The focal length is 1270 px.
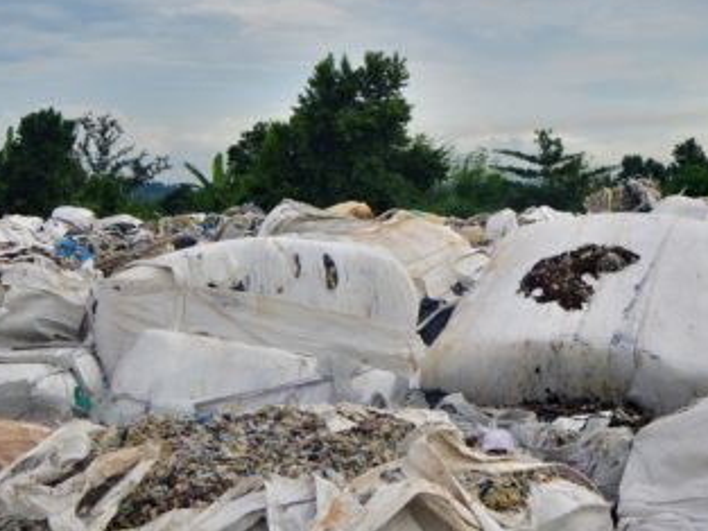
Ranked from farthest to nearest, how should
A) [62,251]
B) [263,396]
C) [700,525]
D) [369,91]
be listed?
[369,91]
[62,251]
[263,396]
[700,525]

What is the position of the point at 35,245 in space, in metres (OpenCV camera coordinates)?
(-1.52, -0.10, 6.17)

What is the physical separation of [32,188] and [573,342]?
1620 centimetres

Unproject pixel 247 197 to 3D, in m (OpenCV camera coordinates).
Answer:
(-1.58, -1.01, 19.10)

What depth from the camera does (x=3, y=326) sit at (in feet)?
13.3

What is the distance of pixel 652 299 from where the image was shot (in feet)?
10.1

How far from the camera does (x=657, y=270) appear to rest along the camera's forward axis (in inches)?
124

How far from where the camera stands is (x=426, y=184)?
2144cm

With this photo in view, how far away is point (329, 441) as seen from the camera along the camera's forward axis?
2.44m

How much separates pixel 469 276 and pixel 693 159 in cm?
2189

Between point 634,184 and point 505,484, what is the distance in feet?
10.6

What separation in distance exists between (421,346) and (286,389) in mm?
778

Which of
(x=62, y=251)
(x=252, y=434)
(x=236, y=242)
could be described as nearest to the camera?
(x=252, y=434)

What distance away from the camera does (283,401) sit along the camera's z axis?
3.13m

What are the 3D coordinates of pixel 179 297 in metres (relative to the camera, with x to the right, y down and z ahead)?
(-0.51, 0.09, 3.75)

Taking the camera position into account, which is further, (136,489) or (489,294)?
(489,294)

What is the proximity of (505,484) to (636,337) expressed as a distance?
2.78ft

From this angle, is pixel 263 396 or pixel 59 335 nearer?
pixel 263 396

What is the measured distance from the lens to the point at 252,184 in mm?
19996

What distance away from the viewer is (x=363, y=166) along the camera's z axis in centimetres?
2060

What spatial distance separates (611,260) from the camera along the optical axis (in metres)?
3.22

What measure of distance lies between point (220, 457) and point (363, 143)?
1851 centimetres

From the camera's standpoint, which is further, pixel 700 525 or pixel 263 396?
pixel 263 396
